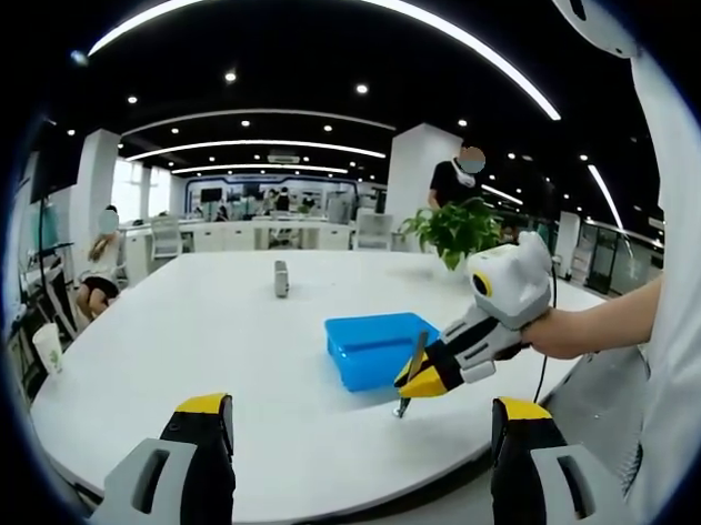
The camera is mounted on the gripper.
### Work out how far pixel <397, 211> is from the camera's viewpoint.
381.0 cm

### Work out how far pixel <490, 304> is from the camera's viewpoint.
19.1 cm

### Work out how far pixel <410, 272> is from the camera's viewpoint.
93.1 cm

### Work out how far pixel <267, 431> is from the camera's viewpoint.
19.0 cm

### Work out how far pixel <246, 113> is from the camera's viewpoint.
321.3 cm

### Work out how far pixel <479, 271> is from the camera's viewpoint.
18.7 cm

